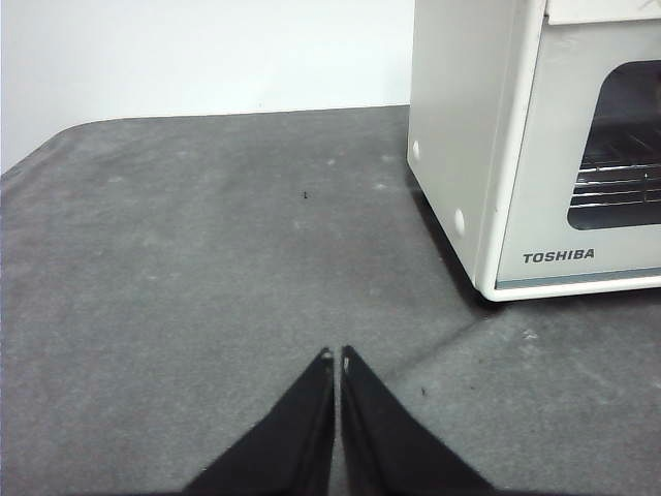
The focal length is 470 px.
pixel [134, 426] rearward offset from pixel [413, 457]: 17cm
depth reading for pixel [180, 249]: 39cm
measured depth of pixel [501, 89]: 22cm
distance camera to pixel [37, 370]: 28cm
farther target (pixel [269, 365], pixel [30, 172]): pixel [30, 172]
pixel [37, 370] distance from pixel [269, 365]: 14cm
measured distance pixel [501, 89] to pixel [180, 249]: 28cm
